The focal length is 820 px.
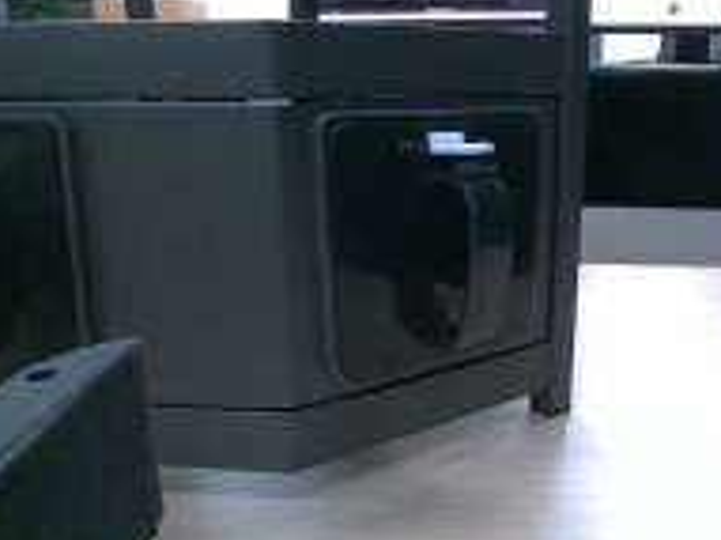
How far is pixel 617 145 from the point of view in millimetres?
954

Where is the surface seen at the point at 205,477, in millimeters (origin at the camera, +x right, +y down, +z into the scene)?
(-44, 60, 242)

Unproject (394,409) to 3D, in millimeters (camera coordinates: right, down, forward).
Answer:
(10, 39, 228)

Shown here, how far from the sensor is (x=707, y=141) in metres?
0.917

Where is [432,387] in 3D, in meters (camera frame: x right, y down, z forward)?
(0.021, 0.034, 0.234)

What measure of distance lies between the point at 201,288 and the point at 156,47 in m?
0.057

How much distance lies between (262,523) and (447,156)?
105 millimetres

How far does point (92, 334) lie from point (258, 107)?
0.075m

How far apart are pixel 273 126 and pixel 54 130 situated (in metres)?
0.054

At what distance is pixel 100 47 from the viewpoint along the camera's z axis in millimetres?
205

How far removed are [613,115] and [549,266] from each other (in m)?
0.747

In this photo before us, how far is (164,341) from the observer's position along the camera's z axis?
217mm

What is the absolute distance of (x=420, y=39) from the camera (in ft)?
0.703

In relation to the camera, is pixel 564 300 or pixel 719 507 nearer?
pixel 719 507

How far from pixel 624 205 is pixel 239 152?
870 mm

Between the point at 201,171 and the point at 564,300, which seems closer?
the point at 201,171

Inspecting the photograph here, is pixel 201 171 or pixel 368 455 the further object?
pixel 368 455

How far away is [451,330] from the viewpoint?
219mm

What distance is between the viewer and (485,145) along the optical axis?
0.207 metres

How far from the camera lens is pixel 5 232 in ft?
0.720

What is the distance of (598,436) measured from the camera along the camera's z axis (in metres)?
0.256
